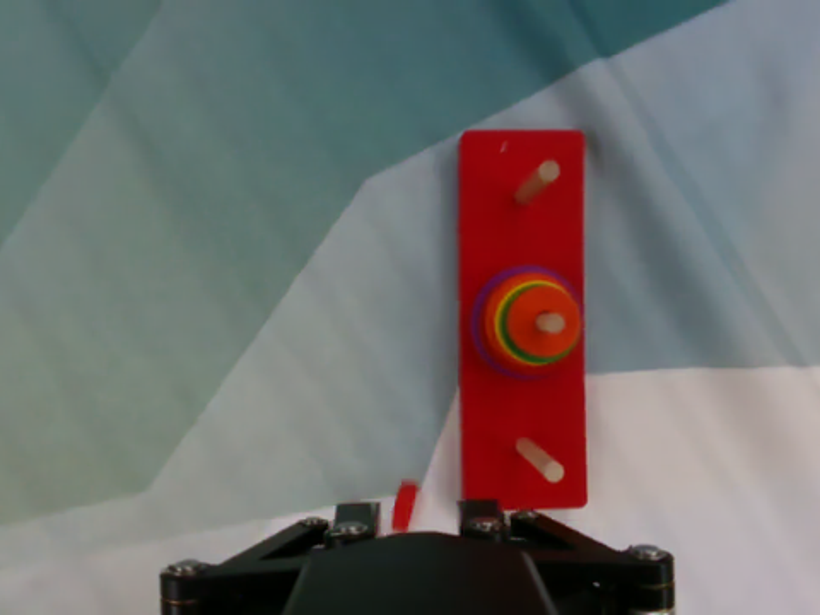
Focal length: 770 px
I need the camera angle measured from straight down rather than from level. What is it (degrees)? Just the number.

3

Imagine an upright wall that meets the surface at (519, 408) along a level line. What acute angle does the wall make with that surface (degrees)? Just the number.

87

